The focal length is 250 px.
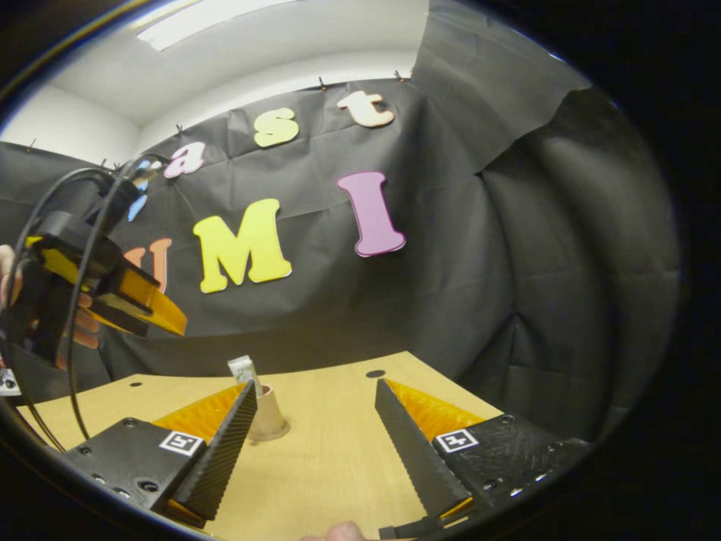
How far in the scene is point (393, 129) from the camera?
0.776 m

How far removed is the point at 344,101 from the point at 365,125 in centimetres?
23.8

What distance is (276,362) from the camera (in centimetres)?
71.1

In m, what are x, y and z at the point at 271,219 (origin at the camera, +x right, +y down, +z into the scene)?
(-0.301, -0.201, 0.780)

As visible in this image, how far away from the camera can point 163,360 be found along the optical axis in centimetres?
65.3

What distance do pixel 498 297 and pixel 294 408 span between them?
653 millimetres

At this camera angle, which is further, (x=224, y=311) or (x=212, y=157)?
(x=212, y=157)

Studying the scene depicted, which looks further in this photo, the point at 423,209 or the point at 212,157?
the point at 212,157

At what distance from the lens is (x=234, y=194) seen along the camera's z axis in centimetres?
81.3

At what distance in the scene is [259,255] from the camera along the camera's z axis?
760 mm

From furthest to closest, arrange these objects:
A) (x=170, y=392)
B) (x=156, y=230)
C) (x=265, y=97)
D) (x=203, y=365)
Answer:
(x=265, y=97) > (x=156, y=230) > (x=203, y=365) > (x=170, y=392)

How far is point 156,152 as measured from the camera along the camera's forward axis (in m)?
0.867

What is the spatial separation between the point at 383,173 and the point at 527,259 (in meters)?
0.539

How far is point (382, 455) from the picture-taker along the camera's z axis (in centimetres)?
25.7

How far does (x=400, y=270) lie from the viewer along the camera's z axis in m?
0.726

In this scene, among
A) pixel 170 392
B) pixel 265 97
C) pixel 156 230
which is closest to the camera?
pixel 170 392

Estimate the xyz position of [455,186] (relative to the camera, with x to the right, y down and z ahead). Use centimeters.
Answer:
(32.5, -31.1, 72.0)

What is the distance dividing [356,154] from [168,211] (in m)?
0.857

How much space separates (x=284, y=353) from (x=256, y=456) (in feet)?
1.536

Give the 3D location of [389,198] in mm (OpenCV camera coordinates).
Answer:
(96, -254, 734)

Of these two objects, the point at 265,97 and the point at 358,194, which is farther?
the point at 265,97

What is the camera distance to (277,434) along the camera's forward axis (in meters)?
0.334

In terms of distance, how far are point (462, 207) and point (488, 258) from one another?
195 millimetres
